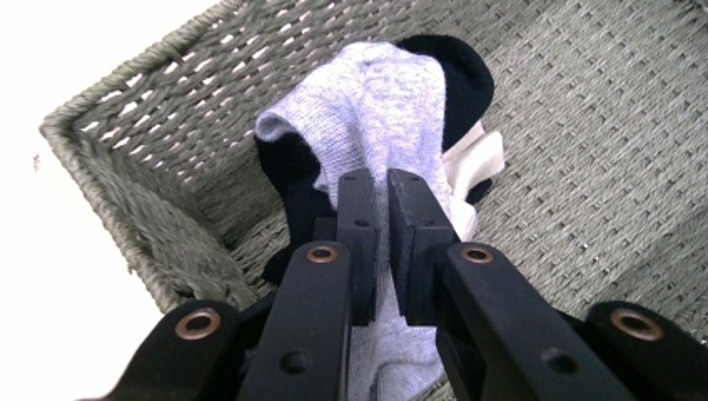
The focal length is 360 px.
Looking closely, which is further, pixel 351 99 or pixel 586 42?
pixel 586 42

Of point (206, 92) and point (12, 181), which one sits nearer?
point (206, 92)

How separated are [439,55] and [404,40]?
0.084 ft

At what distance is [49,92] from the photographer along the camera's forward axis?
27.5 cm

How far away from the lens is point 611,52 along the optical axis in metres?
0.261

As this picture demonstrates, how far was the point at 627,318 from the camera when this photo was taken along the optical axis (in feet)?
0.200

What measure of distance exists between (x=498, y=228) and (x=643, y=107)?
0.136 meters

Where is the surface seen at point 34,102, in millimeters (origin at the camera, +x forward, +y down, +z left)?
(273, -75, 243)

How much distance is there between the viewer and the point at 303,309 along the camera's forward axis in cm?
6.1

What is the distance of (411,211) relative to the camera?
3.51 inches

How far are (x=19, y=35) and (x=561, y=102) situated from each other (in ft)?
1.371

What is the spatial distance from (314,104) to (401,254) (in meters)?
0.073

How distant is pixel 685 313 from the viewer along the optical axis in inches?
8.66

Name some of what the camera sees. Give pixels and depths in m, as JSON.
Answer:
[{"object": "black sock", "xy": [455, 71], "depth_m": 0.225}, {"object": "grey sock", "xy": [384, 107], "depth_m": 0.135}, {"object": "white sock", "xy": [480, 157], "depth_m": 0.217}]

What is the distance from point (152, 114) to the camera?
0.538 feet

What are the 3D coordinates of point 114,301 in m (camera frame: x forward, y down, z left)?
(0.241, 0.067, 0.160)

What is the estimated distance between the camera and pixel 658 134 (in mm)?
245
